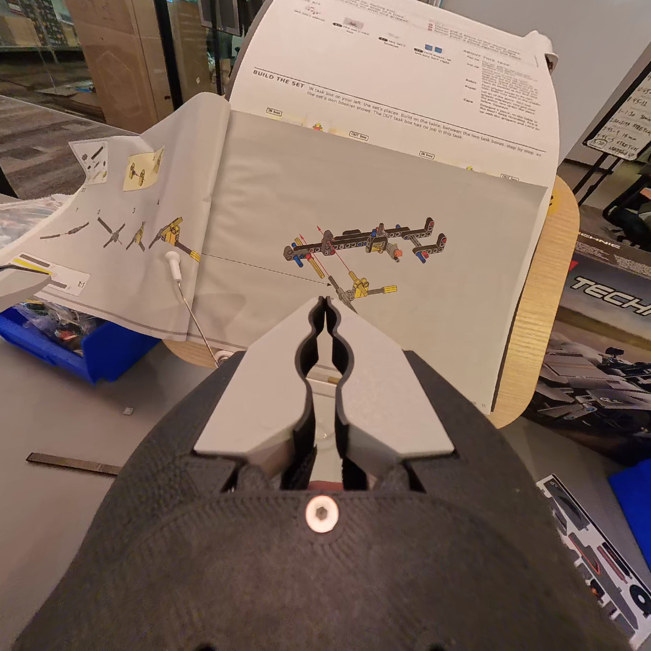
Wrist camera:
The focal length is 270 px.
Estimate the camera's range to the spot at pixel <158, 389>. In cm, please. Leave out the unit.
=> 37.2
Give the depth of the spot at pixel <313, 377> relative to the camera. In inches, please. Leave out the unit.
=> 8.8
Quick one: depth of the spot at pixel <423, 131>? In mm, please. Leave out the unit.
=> 232
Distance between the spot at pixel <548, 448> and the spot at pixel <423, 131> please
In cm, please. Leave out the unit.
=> 47.4
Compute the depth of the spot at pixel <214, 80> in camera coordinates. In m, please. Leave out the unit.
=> 3.190
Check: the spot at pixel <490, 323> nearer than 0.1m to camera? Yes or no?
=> No.
